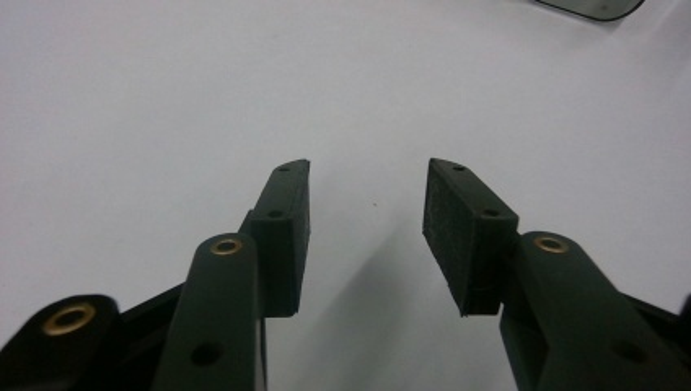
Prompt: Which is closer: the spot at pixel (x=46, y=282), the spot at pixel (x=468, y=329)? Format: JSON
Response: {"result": "spot at pixel (x=468, y=329)"}

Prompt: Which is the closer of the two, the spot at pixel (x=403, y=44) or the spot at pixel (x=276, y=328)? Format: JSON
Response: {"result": "spot at pixel (x=276, y=328)"}

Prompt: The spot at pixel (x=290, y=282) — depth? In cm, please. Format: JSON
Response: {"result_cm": 8}

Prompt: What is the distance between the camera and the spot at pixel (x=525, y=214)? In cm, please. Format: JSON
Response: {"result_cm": 13}

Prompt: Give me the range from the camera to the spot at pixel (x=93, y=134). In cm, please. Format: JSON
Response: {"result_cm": 18}

